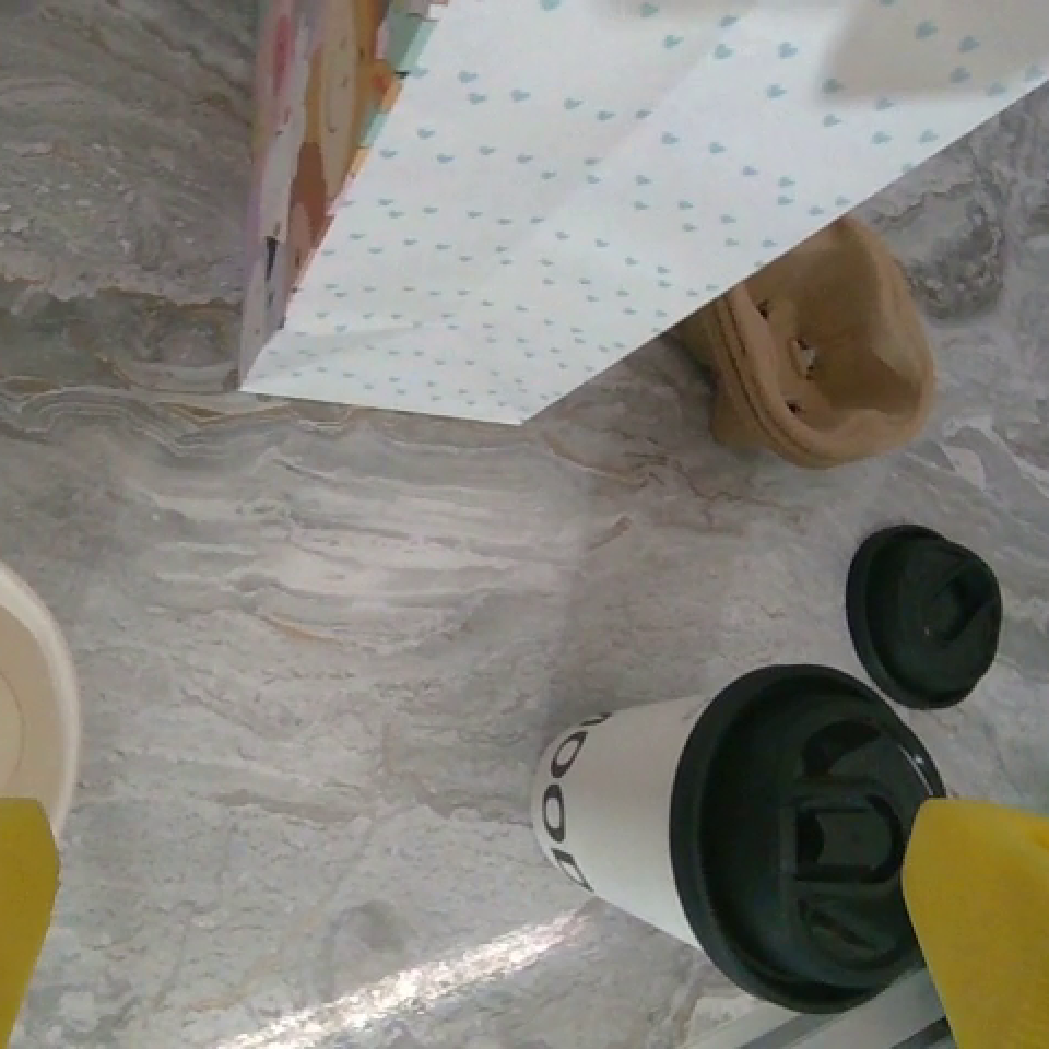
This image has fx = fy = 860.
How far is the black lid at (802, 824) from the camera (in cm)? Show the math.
True span ≈ 8.6 cm
Edge pixels: (779, 1004), (823, 668)
Span in the image = sqrt((823 - 779)^2 + (1004 - 668)^2) = 339 px
Depth = focal length * true span / span in the image = 860 * 8.6 / 339 = 21.8 cm
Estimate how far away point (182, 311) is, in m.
0.30
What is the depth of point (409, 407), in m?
0.33
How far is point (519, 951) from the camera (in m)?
0.30
